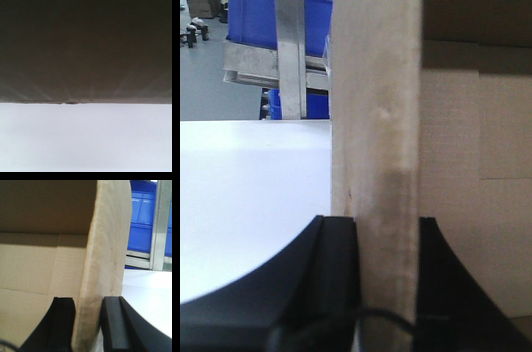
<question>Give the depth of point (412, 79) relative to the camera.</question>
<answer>About 3.1 inches.</answer>
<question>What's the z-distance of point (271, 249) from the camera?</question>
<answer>About 21.0 inches.</answer>
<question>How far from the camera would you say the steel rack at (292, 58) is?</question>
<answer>About 29.4 inches.</answer>
